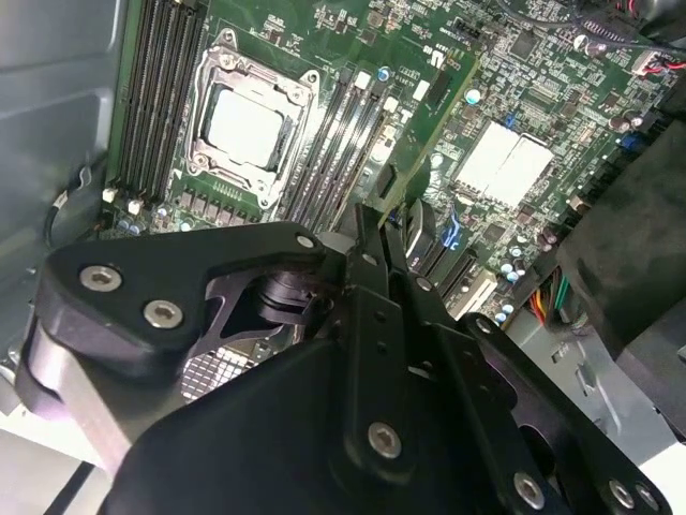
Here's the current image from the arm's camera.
- distance from the surface at (560, 265) to the surface at (509, 38), in m? Format: JSON
- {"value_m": 0.142}
- distance from the surface at (150, 87) to the surface at (563, 107), in m? Format: JSON
- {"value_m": 0.256}
- distance from the surface at (623, 386) to the surface at (94, 107), in m? Format: JSON
- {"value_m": 0.349}
- How much farther from the camera is the surface at (560, 265) than the surface at (623, 386), in m? Format: JSON
- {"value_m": 0.065}
- Compare the depth of the surface at (509, 38) and the surface at (94, 107); which is closer to the camera? Format: JSON
- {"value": "surface at (509, 38)"}
- Give me the depth of the surface at (220, 267). Report lengths in m. Format: JSON
- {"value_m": 0.088}
- Work out how far the surface at (563, 107) is from the camera's viewpoint. Report lengths in m. Format: JSON
- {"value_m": 0.246}
